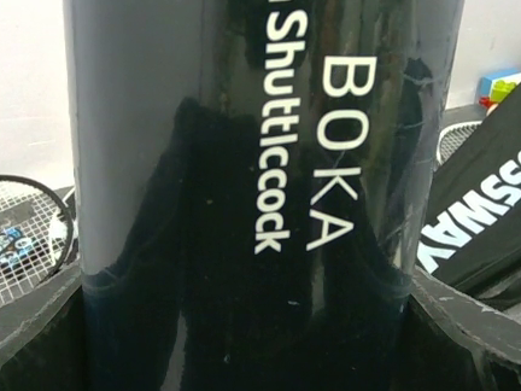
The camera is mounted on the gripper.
Operator: How far is the black tube @ 262,13 laterally from where the fingertips are?
Robot: 0.3 centimeters right
Operator: Along the viewing direction, how far away is the black tube @ 262,13?
Robot: 6.5 centimeters
